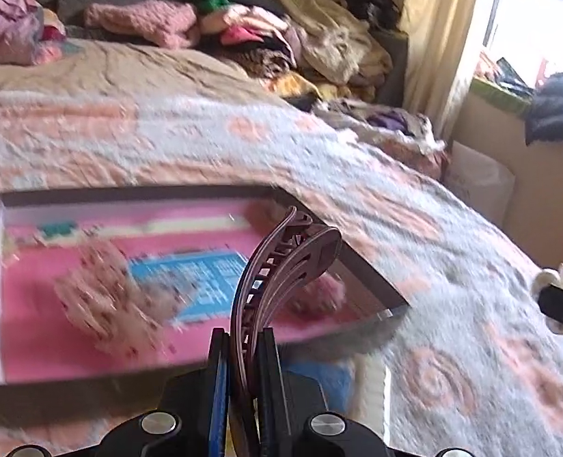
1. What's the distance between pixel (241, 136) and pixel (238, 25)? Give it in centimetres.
Approximately 110.7 cm
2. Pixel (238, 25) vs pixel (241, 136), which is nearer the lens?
Pixel (241, 136)
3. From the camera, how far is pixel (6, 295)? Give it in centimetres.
Approximately 26.2 cm
